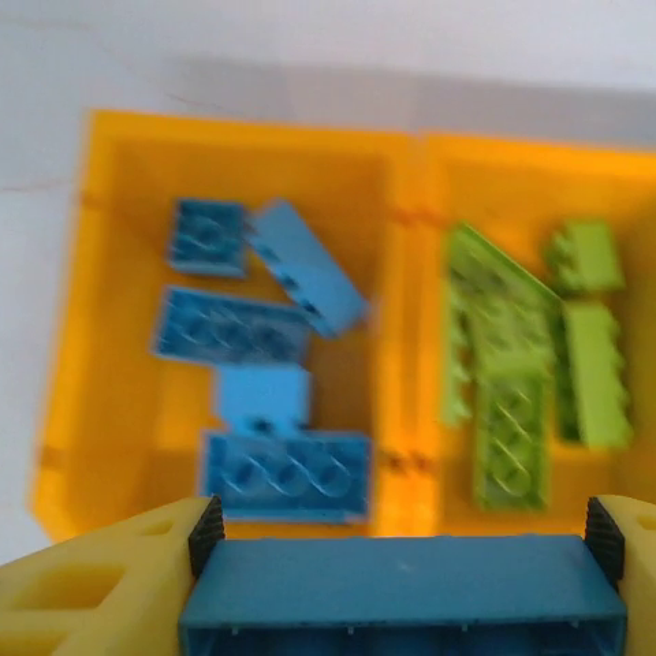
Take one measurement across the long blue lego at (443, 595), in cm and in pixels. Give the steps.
True size ≈ 5.8 cm
Edges: (192, 595), (617, 595)
Apparent size = 617 - 192 = 425 px
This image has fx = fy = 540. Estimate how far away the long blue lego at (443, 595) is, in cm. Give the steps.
Distance from the camera = focal length · true size / apparent size = 540 · 5.8 / 425 = 7.4 cm
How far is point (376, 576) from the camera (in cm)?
7.3
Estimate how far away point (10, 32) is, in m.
0.277
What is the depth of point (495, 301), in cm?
23.8
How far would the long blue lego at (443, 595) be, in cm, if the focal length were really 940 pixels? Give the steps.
Distance from the camera = focal length · true size / apparent size = 940 · 5.8 / 425 = 12.8 cm
